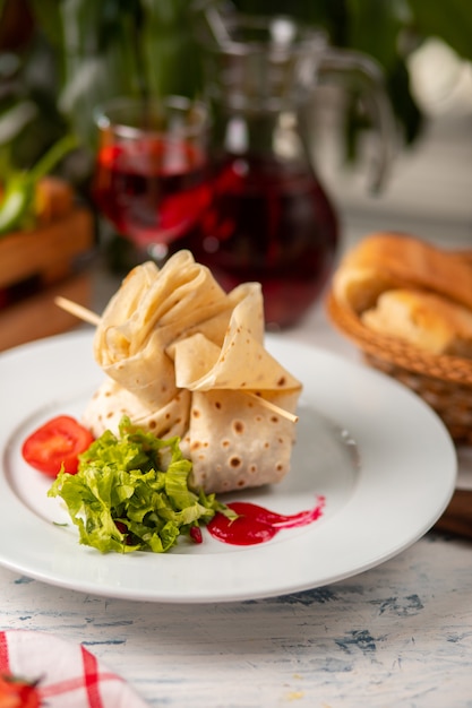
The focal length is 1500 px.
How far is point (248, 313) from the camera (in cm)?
80.2
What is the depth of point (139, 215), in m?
1.02
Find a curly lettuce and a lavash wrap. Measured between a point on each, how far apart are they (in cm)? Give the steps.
Curly lettuce: at (134, 493), depth ~ 75.6 cm
Lavash wrap: at (196, 374), depth ~ 78.2 cm
Gap across the image ~ 6.7 cm
Depth gap = 78.2 - 75.6 = 2.6 cm
Distance = sqrt(gap across the image**2 + depth gap**2) = sqrt(6.7**2 + 2.6**2) = 7.2 cm
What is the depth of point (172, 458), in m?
0.78
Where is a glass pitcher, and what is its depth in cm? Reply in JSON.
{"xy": [274, 158], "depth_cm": 103.2}
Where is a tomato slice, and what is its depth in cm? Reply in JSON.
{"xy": [57, 446], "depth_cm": 81.1}
